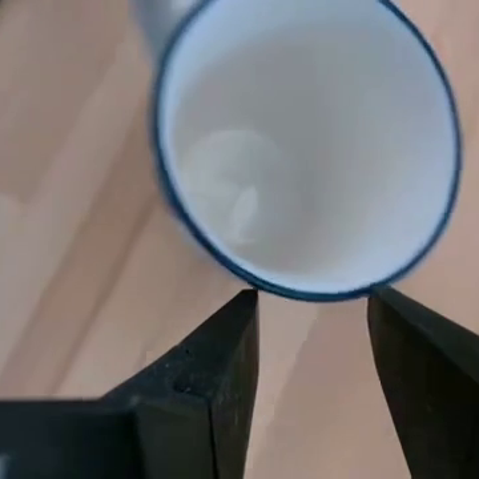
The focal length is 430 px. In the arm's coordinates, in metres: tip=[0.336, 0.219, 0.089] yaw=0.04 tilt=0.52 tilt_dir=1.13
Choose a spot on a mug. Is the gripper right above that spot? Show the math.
Mug: pixel (305, 127)
Where the gripper would land: (241, 298)
Error right in the picture: about 0.014 m
Error up in the picture: about 0.067 m
Picture right, in the arm's axes = (cos(yaw), sin(yaw)) = (cos(0.04), sin(0.04)) = (0.999, 0.040)
Picture up, in the arm's axes = (-sin(yaw), cos(yaw)) = (-0.040, 0.999)
Move = error right * picture right + error up * picture up = 0.014 * (0.999, 0.040) + 0.067 * (-0.040, 0.999) = (0.011, 0.067) m
Target = tip + move = (0.336, 0.219) + (0.011, 0.067) = (0.347, 0.286) m
Length of the move = sqrt(0.011^2 + 0.067^2) = 0.068 m
Lined up (within 0.02 m)? 0.068 >= 0.02, so no
